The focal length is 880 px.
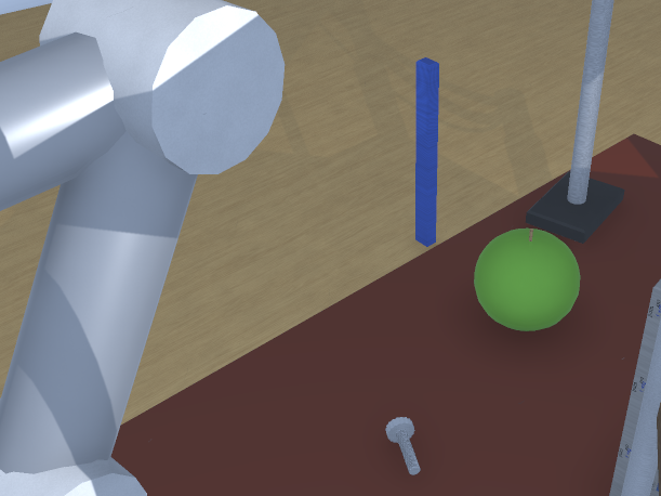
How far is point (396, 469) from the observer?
23.08 inches

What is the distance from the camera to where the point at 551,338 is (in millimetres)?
678

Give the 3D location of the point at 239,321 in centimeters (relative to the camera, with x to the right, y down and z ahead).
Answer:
(-21.0, 16.9, 205.3)

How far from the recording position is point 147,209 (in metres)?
0.363

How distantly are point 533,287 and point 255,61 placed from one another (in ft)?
1.145

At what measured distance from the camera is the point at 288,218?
2.380m

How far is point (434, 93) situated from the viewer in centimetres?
198.9

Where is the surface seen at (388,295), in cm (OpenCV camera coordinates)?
(4.9, 3.9, 73.2)

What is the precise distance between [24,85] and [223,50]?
7.5 cm

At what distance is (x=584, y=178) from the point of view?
2.561ft

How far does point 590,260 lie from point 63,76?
533 mm

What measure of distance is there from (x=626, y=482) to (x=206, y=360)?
1553mm

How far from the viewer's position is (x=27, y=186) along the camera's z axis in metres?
0.348

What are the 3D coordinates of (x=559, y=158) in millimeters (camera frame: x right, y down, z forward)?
(675, -263, 2553)

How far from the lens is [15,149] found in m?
0.337

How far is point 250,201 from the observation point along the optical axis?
2454 mm
